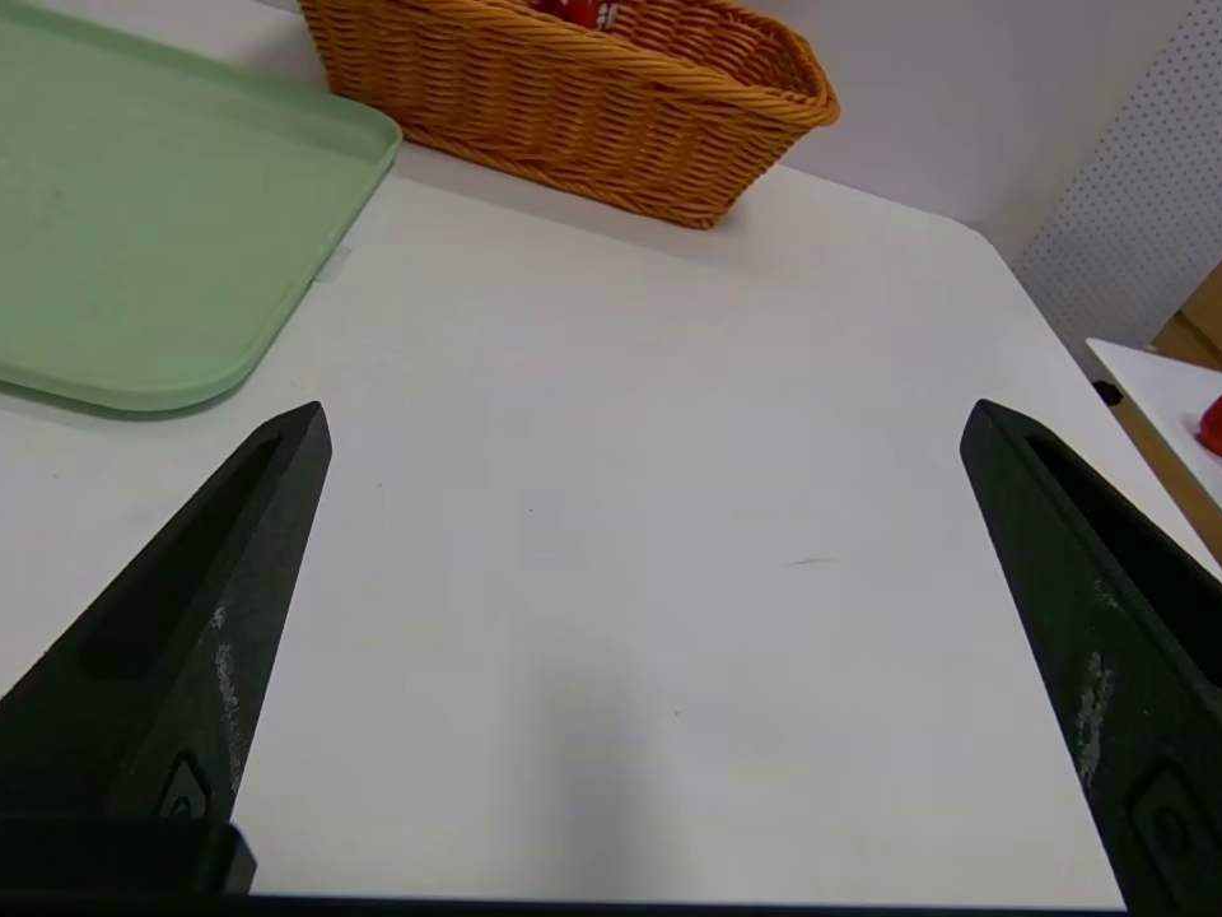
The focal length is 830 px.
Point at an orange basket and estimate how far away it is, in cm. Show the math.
Location: (647, 112)
Edge pixels: (388, 113), (836, 113)
Span in the image = 836 - 388 = 448 px
True span ~ 23.2 cm
Depth = focal length * true span / span in the image = 830 * 23.2 / 448 = 43.0 cm
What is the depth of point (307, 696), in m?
0.191
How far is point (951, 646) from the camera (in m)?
0.263
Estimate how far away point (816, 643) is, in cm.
24.8
